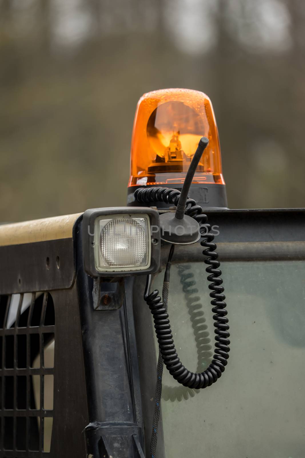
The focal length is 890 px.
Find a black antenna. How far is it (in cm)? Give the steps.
Location: (179, 220)
Edges: (175, 243), (202, 137)
Apparent size = sqrt((202 - 175)^2 + (243 - 137)^2) = 109 px
True size: about 15.4 cm
Depth = focal length * true size / apparent size = 890 * 15.4 / 109 = 125.7 cm
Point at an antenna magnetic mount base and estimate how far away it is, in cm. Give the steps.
Location: (179, 229)
Edges: (160, 224), (200, 236)
Apparent size = sqrt((200 - 160)^2 + (236 - 224)^2) = 42 px
True size: about 5.9 cm
Depth = focal length * true size / apparent size = 890 * 5.9 / 42 = 125.0 cm
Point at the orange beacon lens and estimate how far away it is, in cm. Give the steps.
Location: (174, 140)
Edges: (171, 89), (178, 187)
Apparent size = sqrt((178 - 171)^2 + (187 - 89)^2) = 98 px
True size: about 17.2 cm
Depth = focal length * true size / apparent size = 890 * 17.2 / 98 = 156.2 cm
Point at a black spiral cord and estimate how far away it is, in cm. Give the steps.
Location: (215, 301)
Edges: (174, 189), (200, 387)
Apparent size = sqrt((200 - 174)^2 + (387 - 189)^2) = 200 px
True size: about 29.0 cm
Depth = focal length * true size / apparent size = 890 * 29.0 / 200 = 129.1 cm
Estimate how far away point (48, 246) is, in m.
1.38
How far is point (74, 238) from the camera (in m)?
1.30
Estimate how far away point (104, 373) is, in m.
1.26
